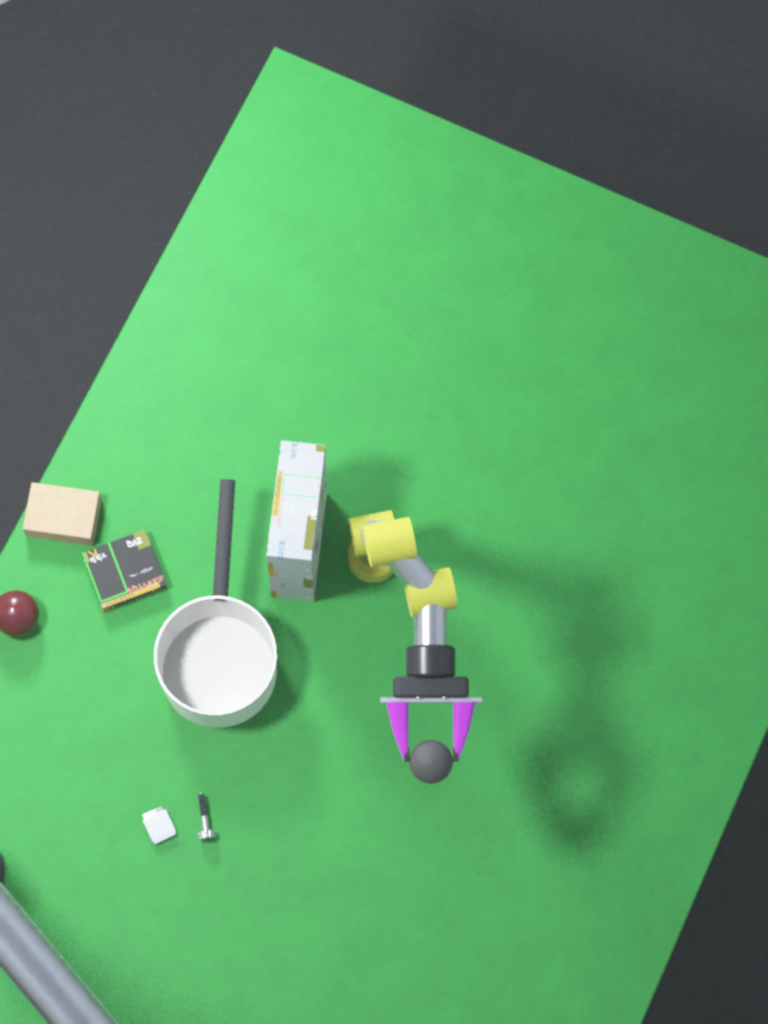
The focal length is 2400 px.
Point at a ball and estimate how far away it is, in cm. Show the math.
Pixel: (431, 761)
Edge pixels: (409, 762), (452, 762)
Size in the image = 452 − 409 = 43 px
Physical size ≈ 5.5 cm
Distance = focal length × physical size ÷ size in the image = 2400 × 5.5 ÷ 43 = 307.0 cm
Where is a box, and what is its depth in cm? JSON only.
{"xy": [297, 521], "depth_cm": 327.9}
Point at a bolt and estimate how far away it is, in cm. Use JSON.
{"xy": [204, 820], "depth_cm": 335.2}
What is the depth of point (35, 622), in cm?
341.1
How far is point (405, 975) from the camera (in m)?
3.308
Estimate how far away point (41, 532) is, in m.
3.455
